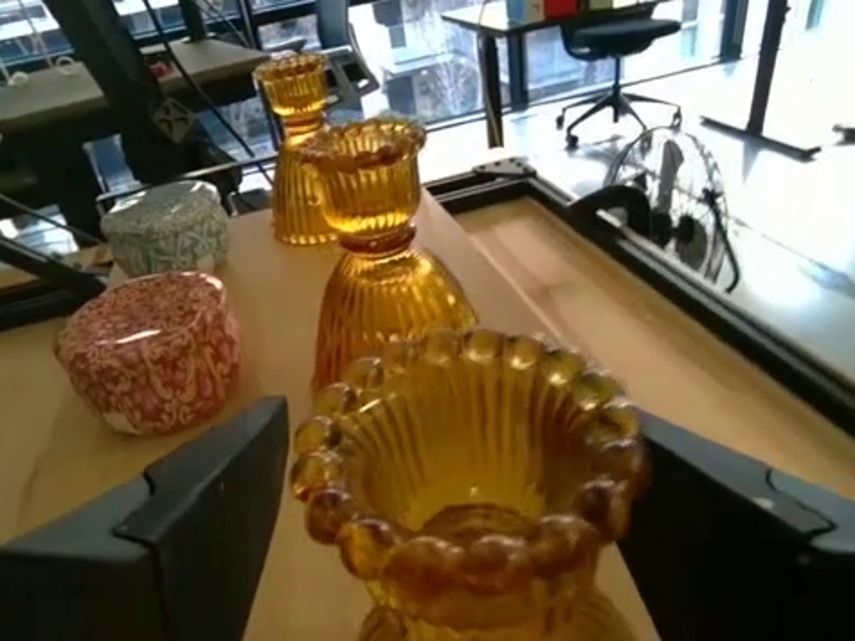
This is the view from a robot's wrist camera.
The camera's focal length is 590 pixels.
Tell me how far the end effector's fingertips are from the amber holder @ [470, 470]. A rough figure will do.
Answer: 1 cm
